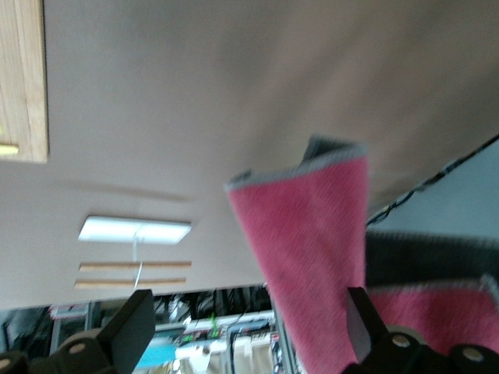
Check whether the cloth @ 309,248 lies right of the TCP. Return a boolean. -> True
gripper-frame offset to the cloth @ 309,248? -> 30 mm to the right, 20 mm up, 6 mm forward
